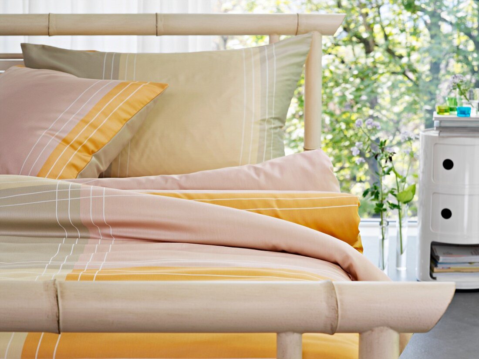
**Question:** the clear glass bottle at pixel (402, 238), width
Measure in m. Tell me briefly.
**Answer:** Best guess: 0.04 m.

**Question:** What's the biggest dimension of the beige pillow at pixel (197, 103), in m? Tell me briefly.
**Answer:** It's 0.69 m long.

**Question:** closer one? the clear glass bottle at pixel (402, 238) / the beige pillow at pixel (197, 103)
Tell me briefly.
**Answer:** The beige pillow is closest.

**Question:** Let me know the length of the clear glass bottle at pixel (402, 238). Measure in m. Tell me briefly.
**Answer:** 0.23 m, roughly.

